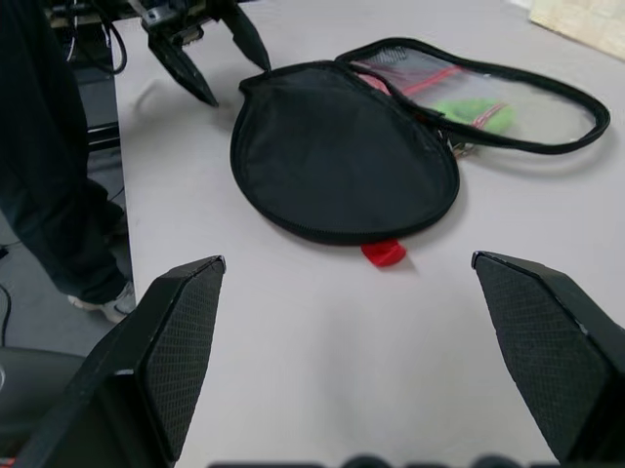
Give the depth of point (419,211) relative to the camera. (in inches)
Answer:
10.4 inches
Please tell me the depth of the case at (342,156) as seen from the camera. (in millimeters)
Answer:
309 millimeters
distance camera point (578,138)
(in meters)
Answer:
0.332 meters
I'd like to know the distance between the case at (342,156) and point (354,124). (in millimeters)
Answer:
47 millimeters
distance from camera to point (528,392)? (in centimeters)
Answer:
7.9 centimeters
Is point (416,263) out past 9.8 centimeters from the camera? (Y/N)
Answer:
Y
